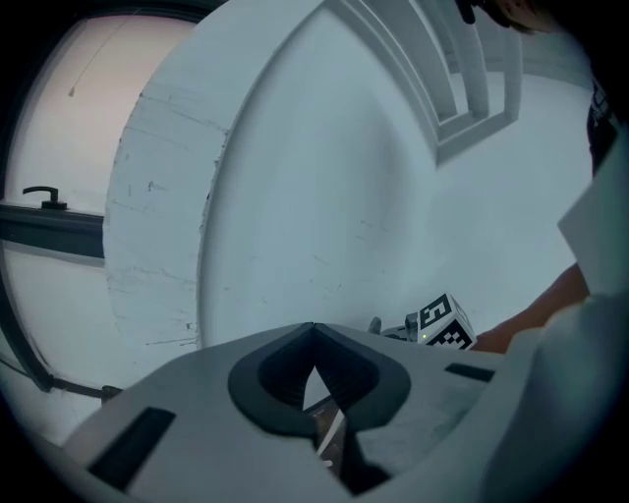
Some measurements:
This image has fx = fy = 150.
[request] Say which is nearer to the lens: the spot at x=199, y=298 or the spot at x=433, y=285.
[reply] the spot at x=199, y=298
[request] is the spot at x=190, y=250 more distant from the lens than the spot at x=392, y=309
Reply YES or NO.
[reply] NO
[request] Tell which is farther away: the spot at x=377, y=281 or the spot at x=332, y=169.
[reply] the spot at x=377, y=281
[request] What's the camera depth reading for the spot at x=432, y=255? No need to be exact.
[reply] around 68cm
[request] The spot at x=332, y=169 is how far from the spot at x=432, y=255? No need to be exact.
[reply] around 76cm
